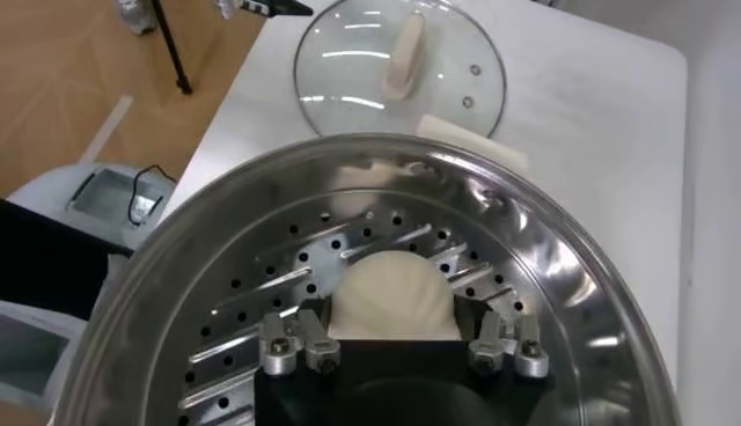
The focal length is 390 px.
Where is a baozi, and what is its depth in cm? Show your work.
Location: (390, 298)
Opposite edges: (332, 295), (453, 295)
Span in the image = 453 - 332 = 121 px
True span ≈ 7.5 cm
Distance from the camera = focal length * true span / span in the image = 390 * 7.5 / 121 = 24.2 cm
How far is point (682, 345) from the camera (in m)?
0.43
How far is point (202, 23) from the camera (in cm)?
144.1
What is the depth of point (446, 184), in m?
0.26
